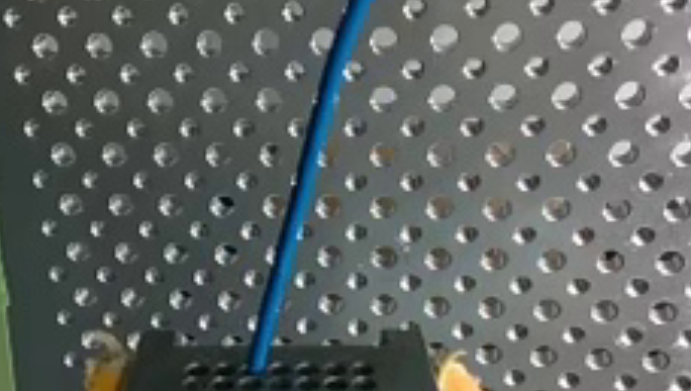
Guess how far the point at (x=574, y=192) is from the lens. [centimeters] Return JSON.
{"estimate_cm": 32.8}
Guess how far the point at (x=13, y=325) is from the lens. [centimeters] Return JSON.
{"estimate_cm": 36.6}
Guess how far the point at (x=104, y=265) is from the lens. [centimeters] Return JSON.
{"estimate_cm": 35.2}
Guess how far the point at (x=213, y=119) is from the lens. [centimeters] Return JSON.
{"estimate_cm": 32.8}
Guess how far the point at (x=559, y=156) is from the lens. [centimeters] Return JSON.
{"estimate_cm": 32.7}
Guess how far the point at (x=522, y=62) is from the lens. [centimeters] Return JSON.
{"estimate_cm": 31.3}
